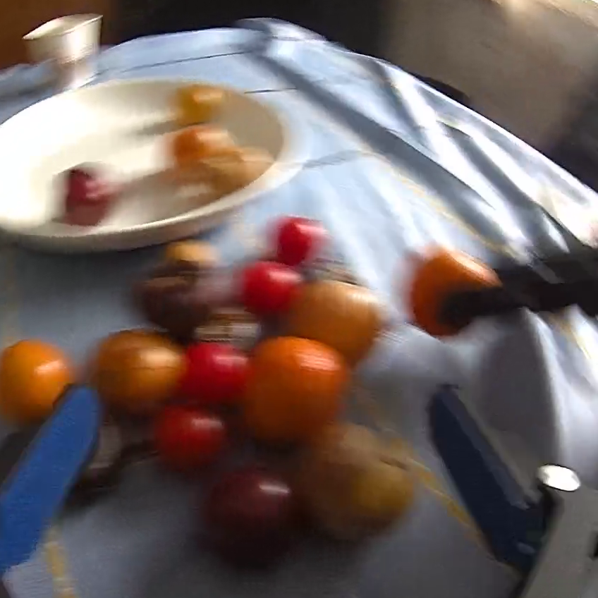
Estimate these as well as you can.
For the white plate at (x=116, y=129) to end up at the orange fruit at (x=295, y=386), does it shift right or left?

right

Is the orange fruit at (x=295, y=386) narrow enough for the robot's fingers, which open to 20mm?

no

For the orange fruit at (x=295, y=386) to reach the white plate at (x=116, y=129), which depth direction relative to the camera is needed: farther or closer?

farther

